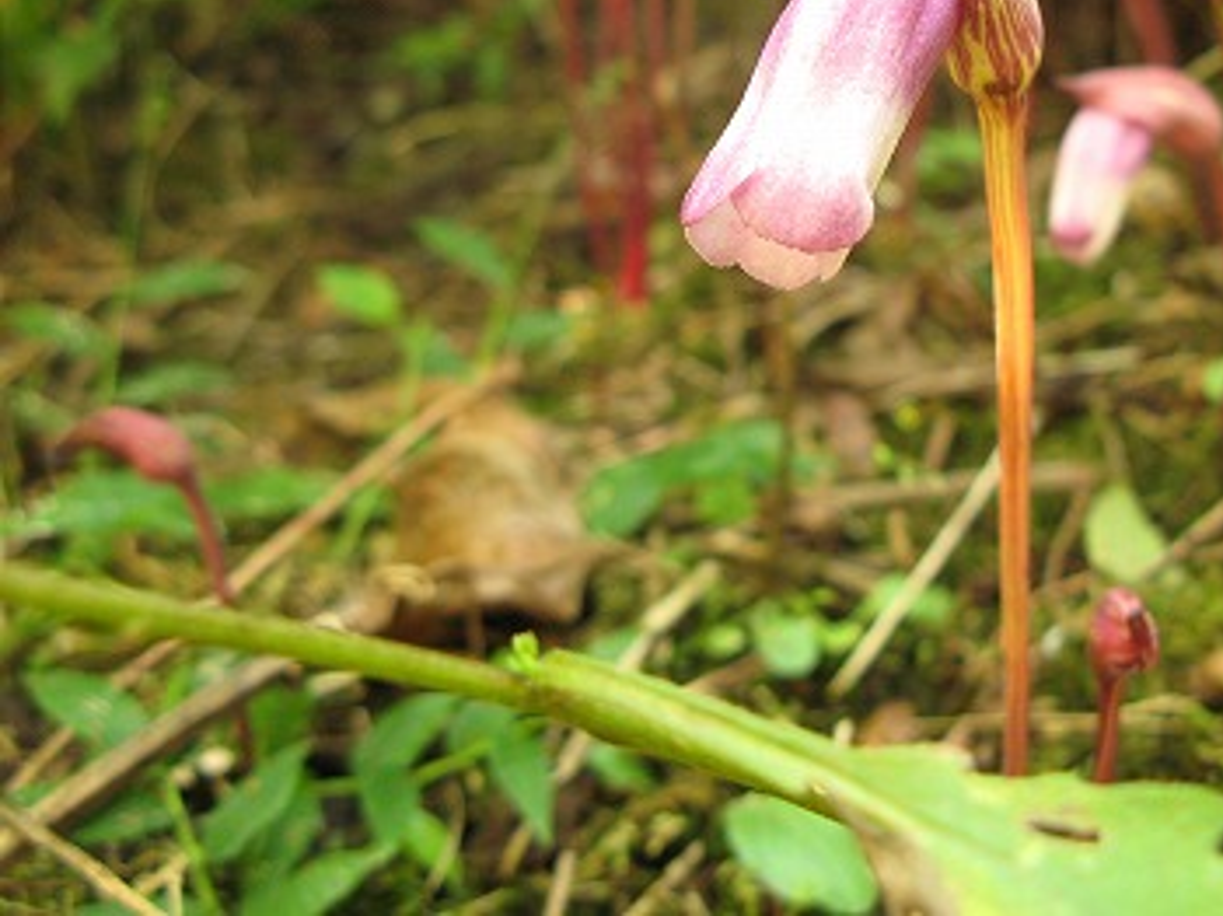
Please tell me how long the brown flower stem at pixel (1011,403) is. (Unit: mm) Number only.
64
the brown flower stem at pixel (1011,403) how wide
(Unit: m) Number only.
0.003
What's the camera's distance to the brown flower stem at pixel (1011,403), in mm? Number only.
274
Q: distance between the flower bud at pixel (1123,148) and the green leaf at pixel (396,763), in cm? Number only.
10.9
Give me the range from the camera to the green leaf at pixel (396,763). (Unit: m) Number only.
0.305
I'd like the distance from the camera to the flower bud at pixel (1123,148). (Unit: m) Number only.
0.332
